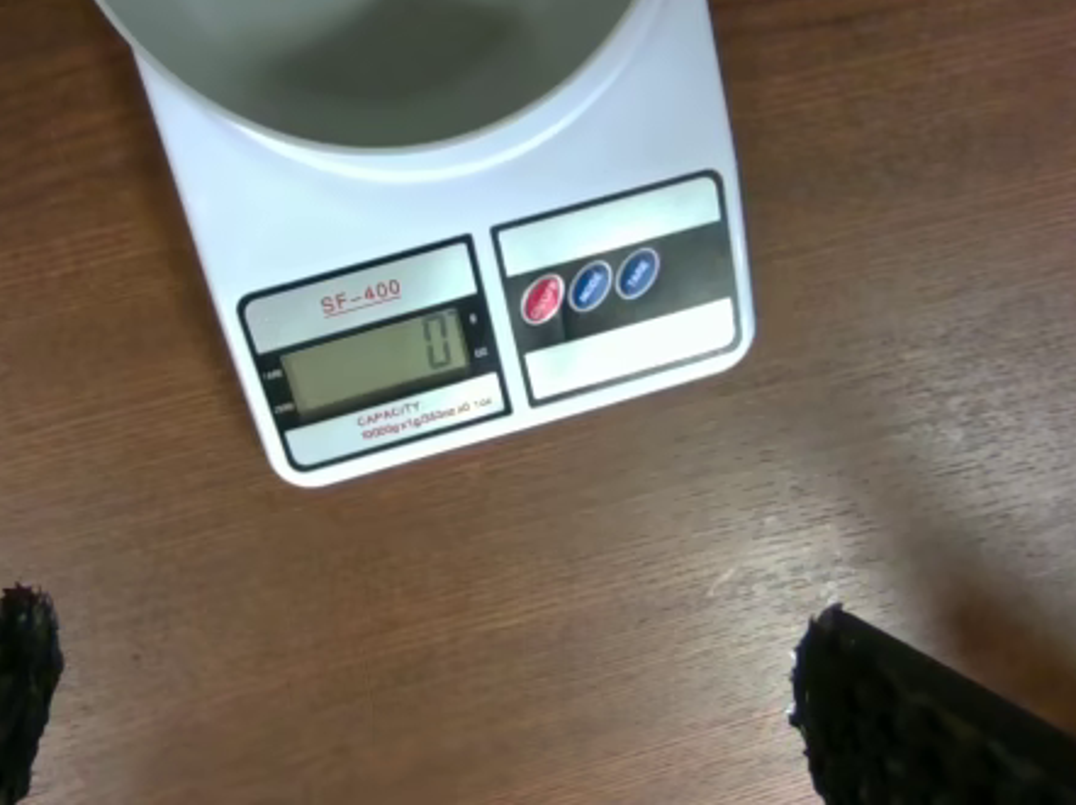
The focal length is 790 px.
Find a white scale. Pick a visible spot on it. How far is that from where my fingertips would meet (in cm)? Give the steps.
Where the fingertips would meet: pixel (434, 648), depth ~ 9.5 cm
White scale: pixel (466, 302), depth ~ 22.7 cm
Forward = object depth - fingertip depth = 22.7 - 9.5 = 13.2 cm
Right of the fingertips ~ 0.8 cm
Down from the fingertips ~ -5.3 cm
Total distance = sqrt(forward**2 + right**2 + down**2) = sqrt(13.2**2 + 0.8**2 + (-5.3)**2) = 14.2 cm
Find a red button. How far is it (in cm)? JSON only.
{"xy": [546, 293], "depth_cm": 22.9}
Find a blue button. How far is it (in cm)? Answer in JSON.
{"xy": [639, 271], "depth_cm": 23.1}
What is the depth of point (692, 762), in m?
0.286
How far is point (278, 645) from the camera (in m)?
0.261
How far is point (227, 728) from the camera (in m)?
0.265
